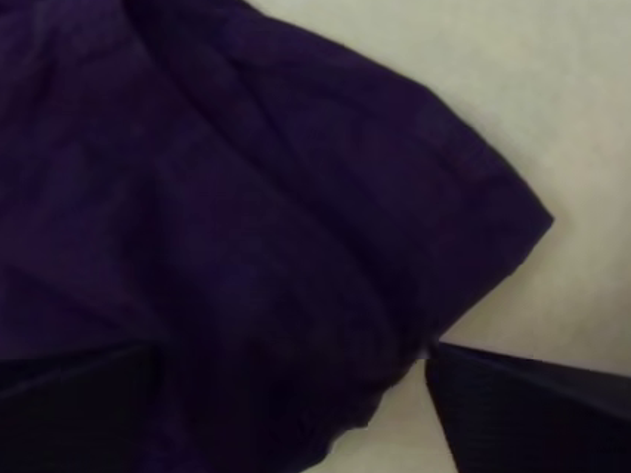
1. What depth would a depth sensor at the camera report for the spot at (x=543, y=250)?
6.8 in
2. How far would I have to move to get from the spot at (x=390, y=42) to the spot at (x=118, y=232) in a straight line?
4.5 in
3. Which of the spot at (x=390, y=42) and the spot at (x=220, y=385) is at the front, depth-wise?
the spot at (x=220, y=385)
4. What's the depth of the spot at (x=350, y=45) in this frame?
6.8 in
